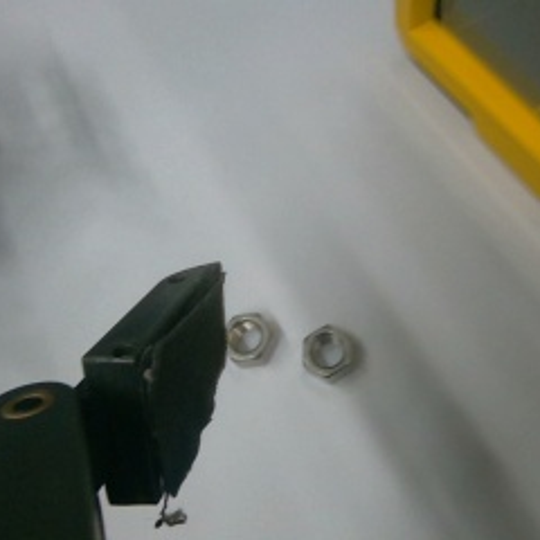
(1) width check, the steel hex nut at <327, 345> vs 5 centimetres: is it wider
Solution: nope
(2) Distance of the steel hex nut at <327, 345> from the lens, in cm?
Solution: 21.4 centimetres
